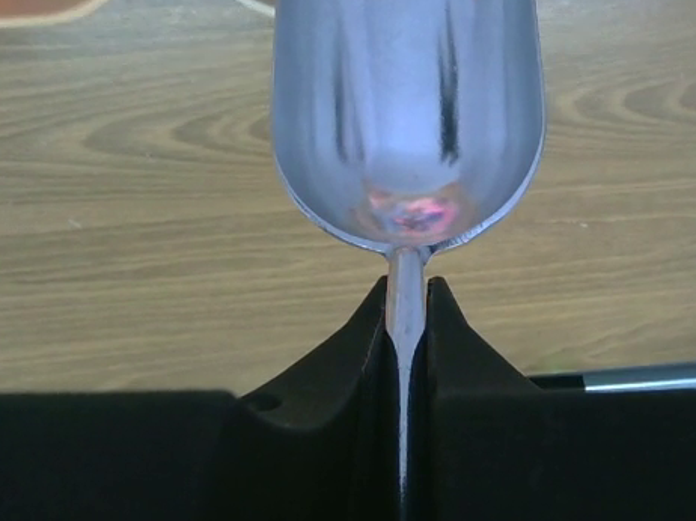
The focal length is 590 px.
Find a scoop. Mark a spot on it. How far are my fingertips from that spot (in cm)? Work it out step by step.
Where the fingertips would meet: pixel (412, 290), depth: about 14.9 cm
Scoop: pixel (406, 60), depth: about 10.1 cm
Forward = object depth - fingertip depth = 10.1 - 14.9 = -4.8 cm
Right of the fingertips: about 0.1 cm
Down from the fingertips: about -4.5 cm
Total distance = sqrt(forward^2 + right^2 + down^2) = sqrt((-4.8)^2 + 0.1^2 + (-4.5)^2) = 6.6 cm
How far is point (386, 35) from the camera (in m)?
0.10
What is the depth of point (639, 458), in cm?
3.2
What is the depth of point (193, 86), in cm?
21.8
